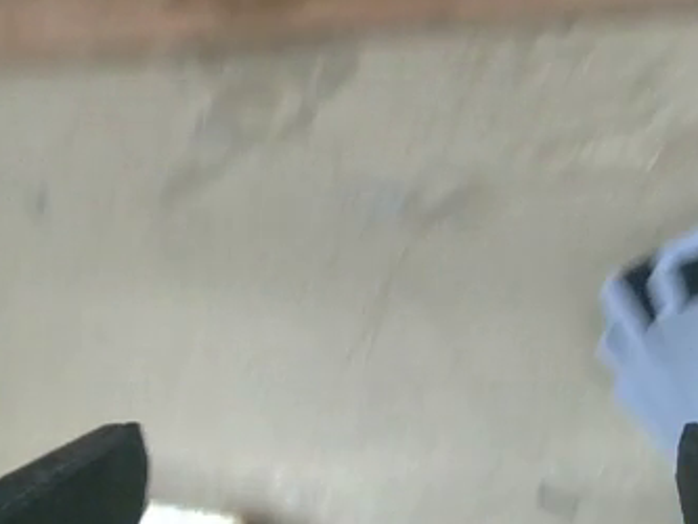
i need the depth for the surface at (403, 185)
[A] 39.2 in
[B] 22.1 in
[C] 7.0 in
[D] 12.4 in
[D]
The surface at (627, 443) is how far from the camera?
[A] 10.5 in
[B] 19.2 in
[C] 5.8 in
[A]
Depth estimate for the surface at (566, 365), please.
[A] 6.5 in
[B] 11.0 in
[B]
What distance separates the surface at (434, 231) from the camera?
[A] 6.0 in
[B] 12.1 in
[B]
Would you say the surface at (491, 17) lies more than 7.6 in from where the camera is?
[A] No
[B] Yes
[B]
Give me the range from the camera to the surface at (520, 338).
[A] 19.7 in
[B] 11.3 in
[B]
How far back from the lens is the surface at (594, 110)?
[A] 21.1 in
[B] 11.8 in
[C] 6.6 in
[D] 3.7 in
[B]
